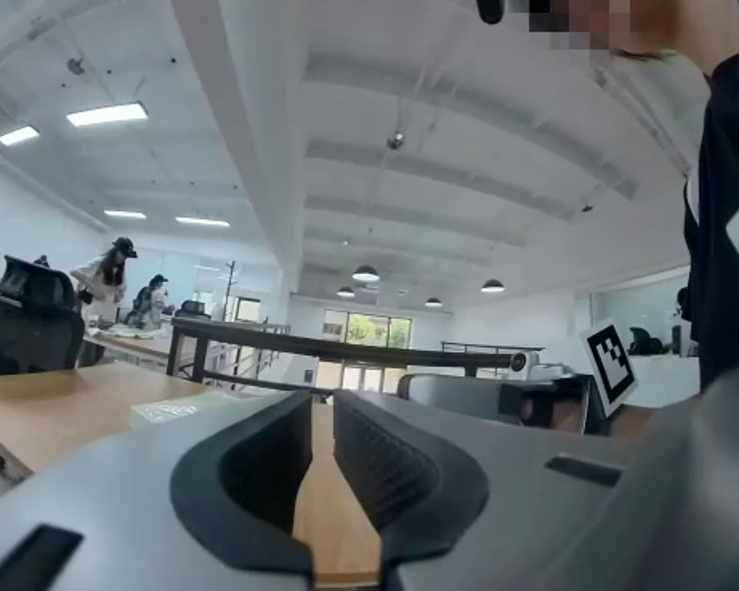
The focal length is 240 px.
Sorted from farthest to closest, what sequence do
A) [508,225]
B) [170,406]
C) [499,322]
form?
1. [499,322]
2. [508,225]
3. [170,406]

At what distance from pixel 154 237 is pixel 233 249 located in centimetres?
215.8

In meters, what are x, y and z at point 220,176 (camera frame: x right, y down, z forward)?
(-3.006, -2.426, 4.004)

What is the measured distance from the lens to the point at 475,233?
5.594m

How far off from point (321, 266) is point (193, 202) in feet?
12.277

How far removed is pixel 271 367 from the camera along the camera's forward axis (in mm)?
4600

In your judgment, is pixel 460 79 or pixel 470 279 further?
pixel 470 279

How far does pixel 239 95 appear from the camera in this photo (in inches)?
35.89

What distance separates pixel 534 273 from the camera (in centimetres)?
570.8

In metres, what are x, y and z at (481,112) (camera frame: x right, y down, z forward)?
(1.425, -2.110, 2.367)

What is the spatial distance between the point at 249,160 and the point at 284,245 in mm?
2668

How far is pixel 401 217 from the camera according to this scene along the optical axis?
17.042ft

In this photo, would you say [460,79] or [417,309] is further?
[417,309]

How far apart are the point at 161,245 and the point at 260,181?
198.75 inches

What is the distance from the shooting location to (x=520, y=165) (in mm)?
3404

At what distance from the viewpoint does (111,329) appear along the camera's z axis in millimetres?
1239

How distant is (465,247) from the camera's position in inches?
255.34

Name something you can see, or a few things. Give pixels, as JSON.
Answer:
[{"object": "box", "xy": [173, 412]}]
